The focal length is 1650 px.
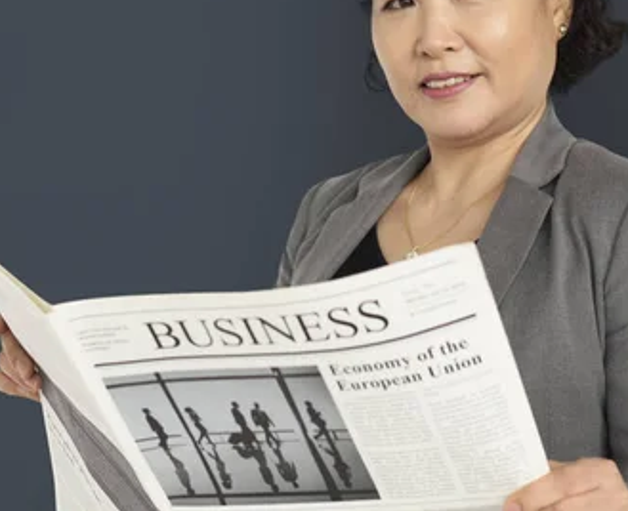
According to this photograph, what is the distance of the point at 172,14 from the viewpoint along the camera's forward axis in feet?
8.81

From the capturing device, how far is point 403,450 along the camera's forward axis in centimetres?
139

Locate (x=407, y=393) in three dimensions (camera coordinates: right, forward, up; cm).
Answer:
(8, 135, -11)

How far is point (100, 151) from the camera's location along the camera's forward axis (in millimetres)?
2726

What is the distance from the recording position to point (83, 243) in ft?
8.99

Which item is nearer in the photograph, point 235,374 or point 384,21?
point 235,374

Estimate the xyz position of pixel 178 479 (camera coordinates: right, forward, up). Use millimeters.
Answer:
(-124, 1511, -205)

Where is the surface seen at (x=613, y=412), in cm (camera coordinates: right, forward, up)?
(31, 172, -17)

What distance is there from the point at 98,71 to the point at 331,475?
55.6 inches

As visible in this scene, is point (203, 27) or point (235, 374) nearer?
point (235, 374)

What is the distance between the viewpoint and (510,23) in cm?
191

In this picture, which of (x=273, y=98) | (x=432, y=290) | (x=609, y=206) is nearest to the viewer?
(x=432, y=290)

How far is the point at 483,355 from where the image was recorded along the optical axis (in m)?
1.29

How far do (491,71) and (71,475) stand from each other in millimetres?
671

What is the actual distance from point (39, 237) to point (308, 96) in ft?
1.71

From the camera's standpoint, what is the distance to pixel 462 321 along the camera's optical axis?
129 centimetres

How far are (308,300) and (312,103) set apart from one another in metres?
1.29

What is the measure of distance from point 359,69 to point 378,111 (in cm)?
7

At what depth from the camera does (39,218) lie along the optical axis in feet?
9.02

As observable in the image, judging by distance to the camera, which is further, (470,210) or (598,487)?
(470,210)

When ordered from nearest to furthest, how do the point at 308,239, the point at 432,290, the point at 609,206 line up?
the point at 432,290 < the point at 609,206 < the point at 308,239

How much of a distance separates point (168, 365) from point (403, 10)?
71 centimetres

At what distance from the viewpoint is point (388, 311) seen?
1315mm
